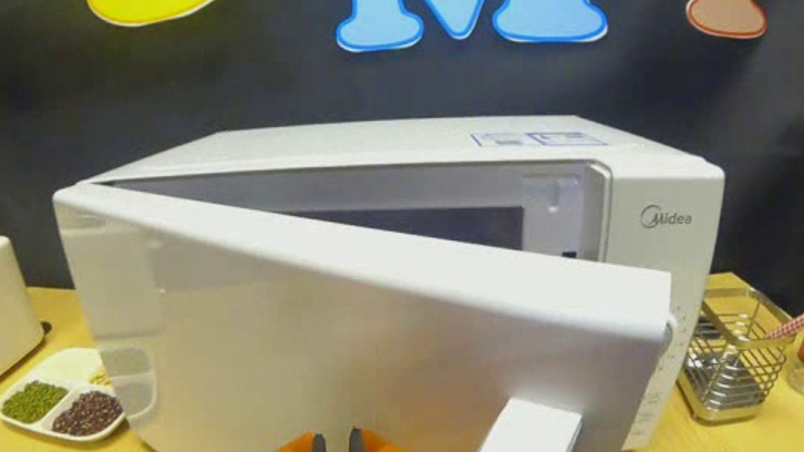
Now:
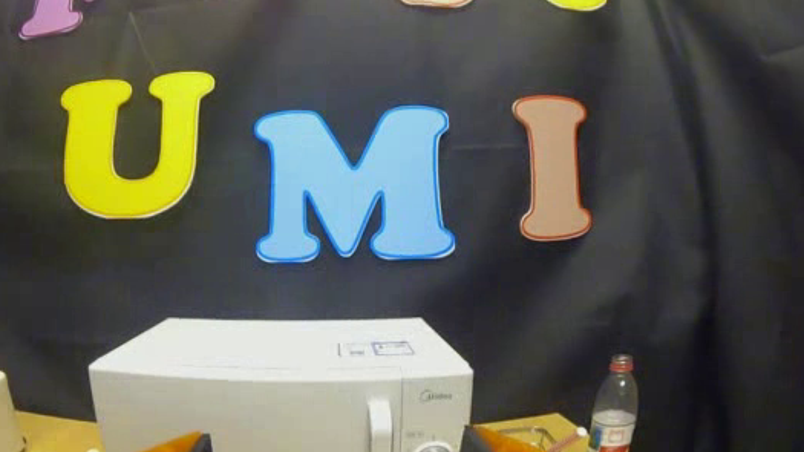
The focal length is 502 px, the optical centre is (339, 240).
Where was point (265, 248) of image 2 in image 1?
[348, 35]
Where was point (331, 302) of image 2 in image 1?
[446, 101]
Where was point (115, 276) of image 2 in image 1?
[157, 99]
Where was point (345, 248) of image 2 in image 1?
[458, 28]
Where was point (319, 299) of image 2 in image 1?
[428, 98]
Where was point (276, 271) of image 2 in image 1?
[365, 67]
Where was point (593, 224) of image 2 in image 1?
[768, 28]
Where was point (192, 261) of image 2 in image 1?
[251, 65]
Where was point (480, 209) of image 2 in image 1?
out of view
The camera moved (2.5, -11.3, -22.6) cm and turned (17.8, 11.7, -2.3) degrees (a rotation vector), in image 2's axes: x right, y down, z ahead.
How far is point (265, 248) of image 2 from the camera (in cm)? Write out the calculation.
In image 1: (348, 35)
Lens distortion: too large to triangulate
Depth by eye ≈ 87.0 cm
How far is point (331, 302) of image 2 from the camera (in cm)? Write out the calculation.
In image 1: (446, 101)
Lens distortion: too large to triangulate
Depth by eye ≈ 86.8 cm
